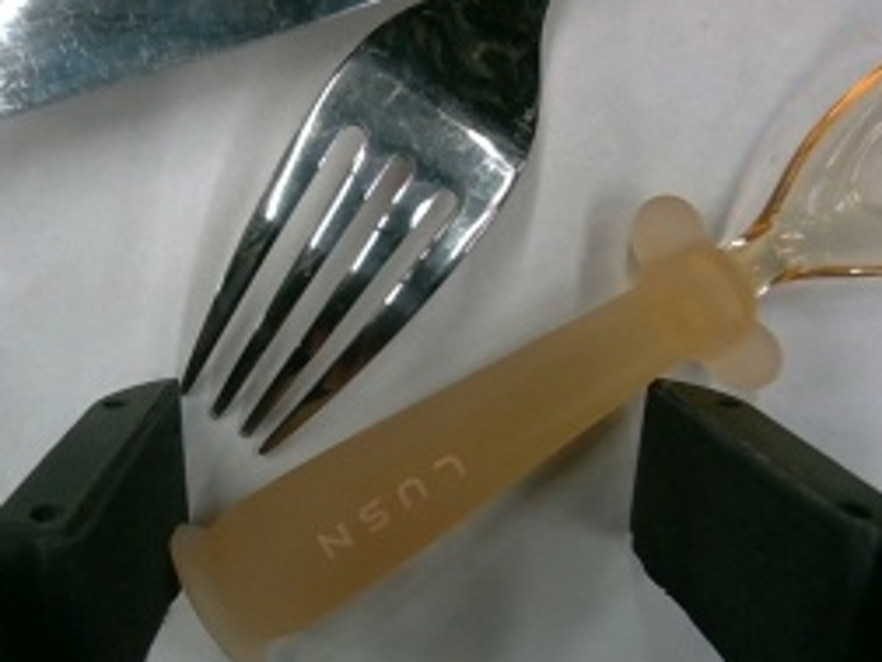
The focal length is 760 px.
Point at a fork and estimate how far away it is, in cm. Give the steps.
Position in the image: (432, 89)
Endpoints: (302, 129), (473, 244)
Apparent size = sqrt((473 - 302)**2 + (244 - 129)**2) = 206 px
True size ~ 2.4 cm
Depth = focal length * true size / apparent size = 760 * 2.4 / 206 = 8.9 cm
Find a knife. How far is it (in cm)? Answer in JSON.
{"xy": [120, 19], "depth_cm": 8.9}
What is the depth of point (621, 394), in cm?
9.4
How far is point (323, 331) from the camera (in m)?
0.094
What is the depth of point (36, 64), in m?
0.089
